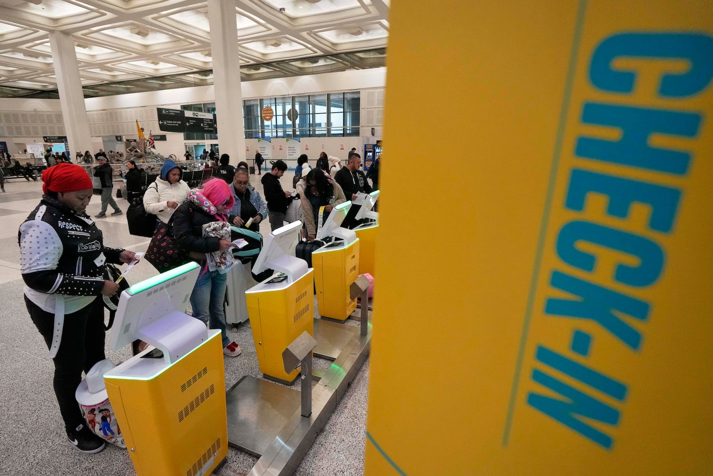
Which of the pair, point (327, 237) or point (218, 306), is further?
point (327, 237)

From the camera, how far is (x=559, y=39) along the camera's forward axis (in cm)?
45

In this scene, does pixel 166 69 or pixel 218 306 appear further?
pixel 166 69

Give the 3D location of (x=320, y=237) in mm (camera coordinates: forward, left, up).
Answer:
(3465, 360, 4)

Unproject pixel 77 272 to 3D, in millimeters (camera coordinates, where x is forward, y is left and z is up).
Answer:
(1816, 1467, -183)

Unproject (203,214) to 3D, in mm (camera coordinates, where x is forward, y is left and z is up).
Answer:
(2434, 1078, 163)

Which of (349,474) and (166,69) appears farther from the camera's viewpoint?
(166,69)

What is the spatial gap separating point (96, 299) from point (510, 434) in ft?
7.44

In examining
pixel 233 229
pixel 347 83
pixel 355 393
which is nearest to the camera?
pixel 355 393

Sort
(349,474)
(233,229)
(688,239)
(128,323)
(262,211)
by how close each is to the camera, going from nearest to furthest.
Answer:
(688,239) < (128,323) < (349,474) < (233,229) < (262,211)

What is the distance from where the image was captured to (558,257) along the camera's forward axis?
51cm

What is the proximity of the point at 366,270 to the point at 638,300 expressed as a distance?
12.5 feet

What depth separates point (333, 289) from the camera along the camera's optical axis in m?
3.56

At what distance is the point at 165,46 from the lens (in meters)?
16.7

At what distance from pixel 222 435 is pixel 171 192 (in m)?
3.01

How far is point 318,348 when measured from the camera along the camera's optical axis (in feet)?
10.4

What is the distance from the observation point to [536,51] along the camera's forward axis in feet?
1.55

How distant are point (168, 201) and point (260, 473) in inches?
124

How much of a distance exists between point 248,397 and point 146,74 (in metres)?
27.6

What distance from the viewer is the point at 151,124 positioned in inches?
968

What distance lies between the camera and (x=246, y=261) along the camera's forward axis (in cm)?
344

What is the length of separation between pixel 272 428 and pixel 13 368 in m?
2.32

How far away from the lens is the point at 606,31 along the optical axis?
416 millimetres
